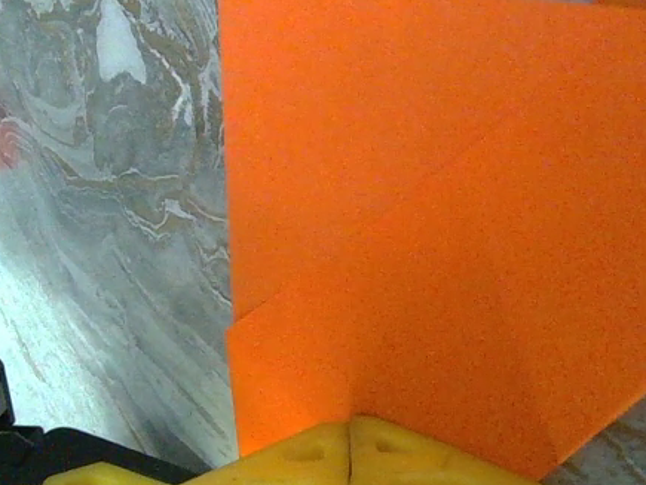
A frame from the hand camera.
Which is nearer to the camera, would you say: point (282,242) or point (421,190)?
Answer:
point (421,190)
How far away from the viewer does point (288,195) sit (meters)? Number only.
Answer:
0.089
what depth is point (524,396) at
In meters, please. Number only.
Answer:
0.067
